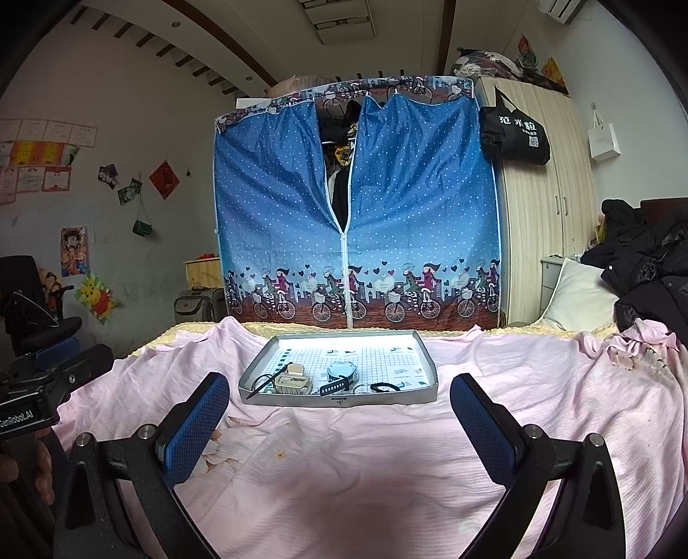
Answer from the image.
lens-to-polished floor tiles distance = No polished floor tiles in this image.
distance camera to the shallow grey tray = 20.5 inches.
